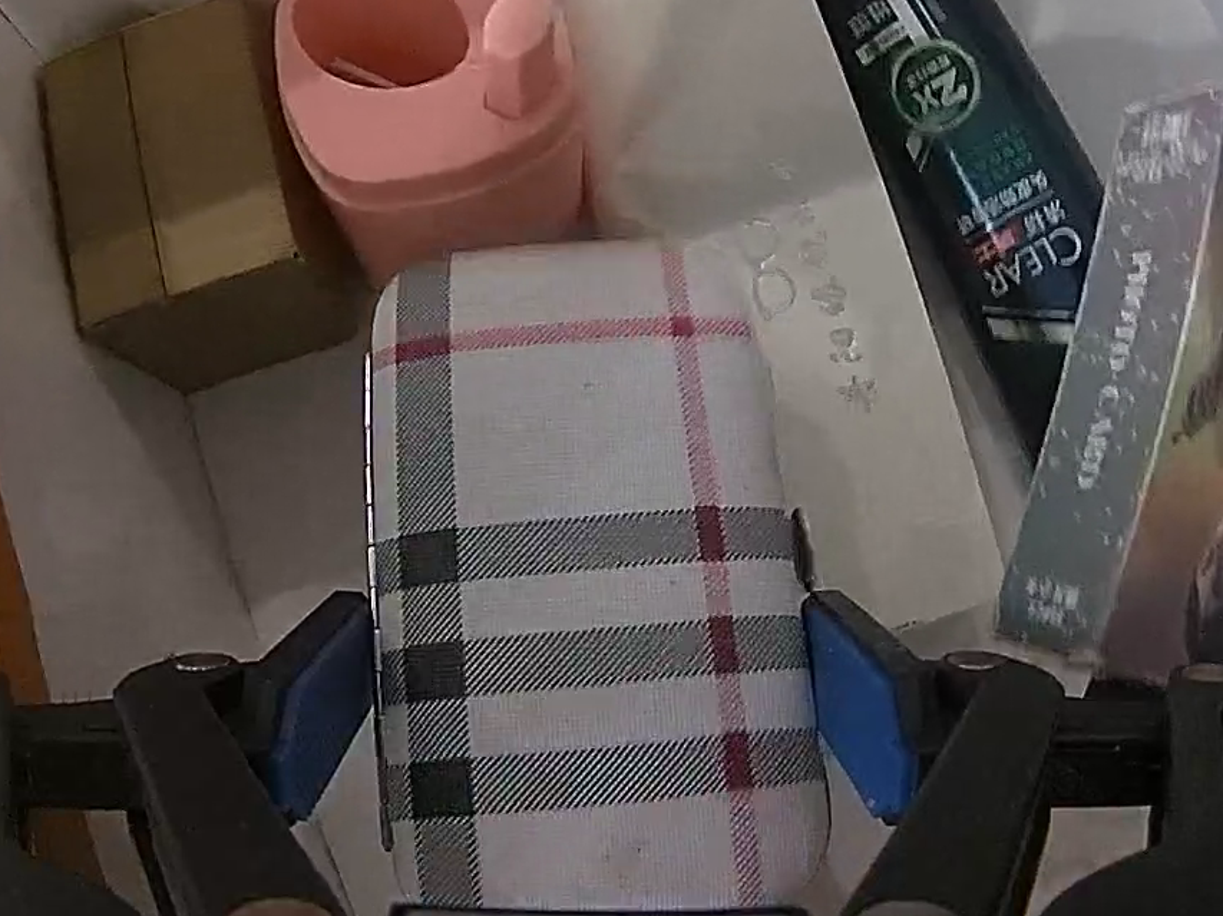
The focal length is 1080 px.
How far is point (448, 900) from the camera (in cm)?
12.5
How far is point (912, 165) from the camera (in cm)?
22.8
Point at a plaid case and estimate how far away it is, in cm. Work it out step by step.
Pixel: (592, 551)
Endpoints: (369, 589), (808, 570)
Size in pixels = √((808 - 369)² + (589 - 570)²) = 439 px
Real size ≈ 6.1 cm
Depth = focal length · real size / size in pixels = 1080 · 6.1 / 439 = 15.0 cm
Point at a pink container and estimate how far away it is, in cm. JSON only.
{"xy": [436, 92], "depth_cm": 17.3}
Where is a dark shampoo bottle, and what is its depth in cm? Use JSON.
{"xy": [964, 151], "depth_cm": 21.9}
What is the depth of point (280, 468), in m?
0.23
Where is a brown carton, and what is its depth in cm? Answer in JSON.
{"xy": [177, 178], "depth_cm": 18.1}
